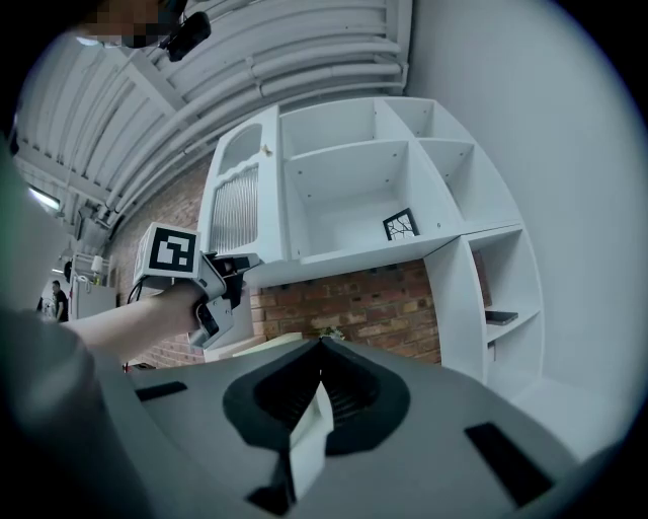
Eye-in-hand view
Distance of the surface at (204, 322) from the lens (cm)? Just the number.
16.0
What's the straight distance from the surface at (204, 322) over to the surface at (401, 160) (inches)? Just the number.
25.9
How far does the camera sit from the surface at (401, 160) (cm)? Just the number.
43.6
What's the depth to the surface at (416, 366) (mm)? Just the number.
62
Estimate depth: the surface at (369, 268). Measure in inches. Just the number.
21.6
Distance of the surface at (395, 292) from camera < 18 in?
No
